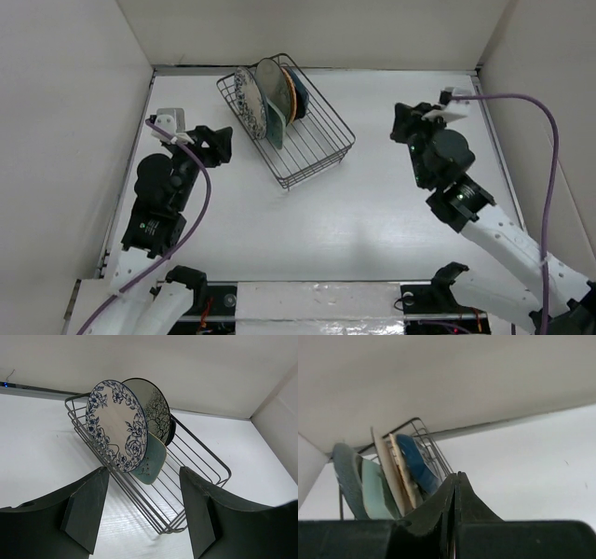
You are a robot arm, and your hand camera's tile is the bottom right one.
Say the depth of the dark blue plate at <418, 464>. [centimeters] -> Around 46.7 cm.
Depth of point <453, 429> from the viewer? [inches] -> Somewhere near 28.8 in.
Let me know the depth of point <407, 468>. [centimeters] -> Close to 47.3 cm.
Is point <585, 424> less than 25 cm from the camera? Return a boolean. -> False
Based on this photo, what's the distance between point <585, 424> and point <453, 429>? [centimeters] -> That's roughly 36.2 cm.
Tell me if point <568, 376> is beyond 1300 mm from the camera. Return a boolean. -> False
